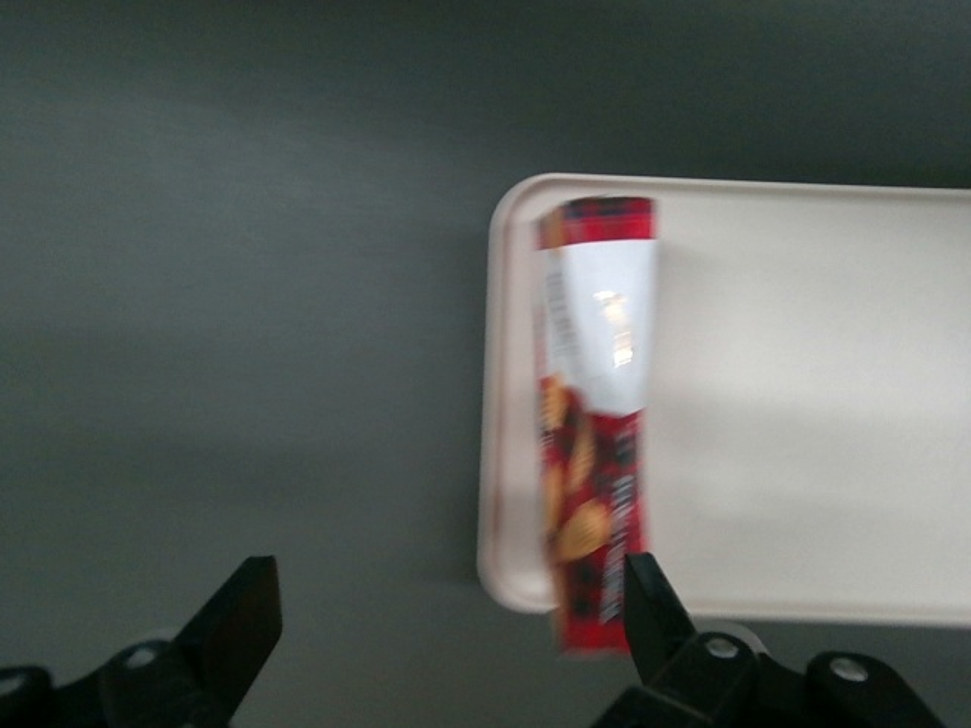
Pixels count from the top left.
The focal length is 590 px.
Operator: How much does the red cookie box located at (x=595, y=417) measure along its longest side? (Unit: inches) Spell it out.
Robot: nine inches
Operator: Determine the physical width of the red cookie box located at (x=595, y=417). (Unit: inches) Spell it out.
Robot: two inches
Operator: Depth to the red cookie box located at (x=595, y=417), please. (Unit: inches) Spell it out.
Robot: eleven inches
